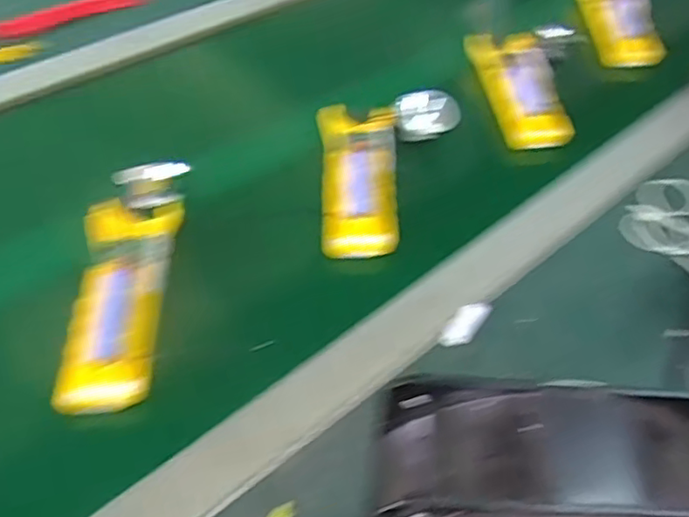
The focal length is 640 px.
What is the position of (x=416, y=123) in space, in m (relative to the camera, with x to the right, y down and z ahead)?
(0.067, -0.124, 0.589)

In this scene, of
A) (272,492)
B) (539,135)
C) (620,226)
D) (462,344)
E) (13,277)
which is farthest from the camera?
(13,277)

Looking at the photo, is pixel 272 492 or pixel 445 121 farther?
pixel 445 121

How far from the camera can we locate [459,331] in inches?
17.08

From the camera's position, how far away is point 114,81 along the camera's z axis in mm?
713

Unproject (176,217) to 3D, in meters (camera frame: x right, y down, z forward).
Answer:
(-0.125, -0.031, 0.486)

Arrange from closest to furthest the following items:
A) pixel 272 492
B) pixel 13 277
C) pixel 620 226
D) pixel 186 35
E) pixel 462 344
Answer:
pixel 272 492 → pixel 462 344 → pixel 620 226 → pixel 13 277 → pixel 186 35

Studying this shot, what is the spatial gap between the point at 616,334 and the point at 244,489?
0.28 m

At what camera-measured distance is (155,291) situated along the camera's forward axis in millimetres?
439

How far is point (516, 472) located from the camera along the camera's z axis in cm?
23.0

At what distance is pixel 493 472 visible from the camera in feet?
0.76

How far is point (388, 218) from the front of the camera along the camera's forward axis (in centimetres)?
48.9

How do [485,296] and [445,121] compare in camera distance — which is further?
[445,121]

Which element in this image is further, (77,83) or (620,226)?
(77,83)

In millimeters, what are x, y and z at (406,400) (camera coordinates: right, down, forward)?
(25, 56, 254)

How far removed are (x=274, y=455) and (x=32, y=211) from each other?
1.418ft

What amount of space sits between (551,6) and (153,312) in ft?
3.19

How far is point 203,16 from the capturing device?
739mm

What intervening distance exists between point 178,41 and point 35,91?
160mm

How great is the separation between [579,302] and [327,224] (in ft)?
0.64

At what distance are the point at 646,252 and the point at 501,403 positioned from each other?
0.31m

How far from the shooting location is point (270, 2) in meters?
0.78

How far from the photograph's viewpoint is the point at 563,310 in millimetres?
459
